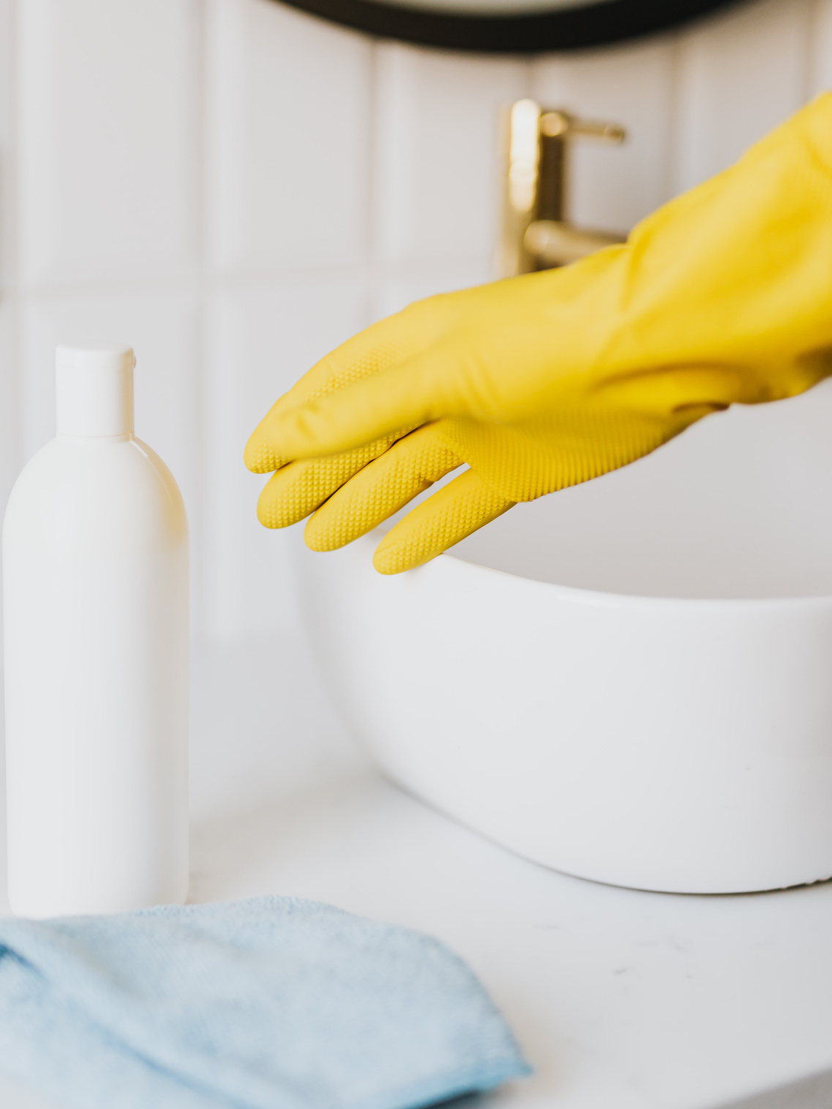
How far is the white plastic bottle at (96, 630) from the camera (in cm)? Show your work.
Endpoints: (96, 348), (96, 912)
Real size ≈ 20.0 cm
Size in the image = 912 - 348 = 564 px
Focal length ≈ 1340 px
Distance from the camera = focal length × real size / size in the image = 1340 × 20.0 / 564 = 47.5 cm
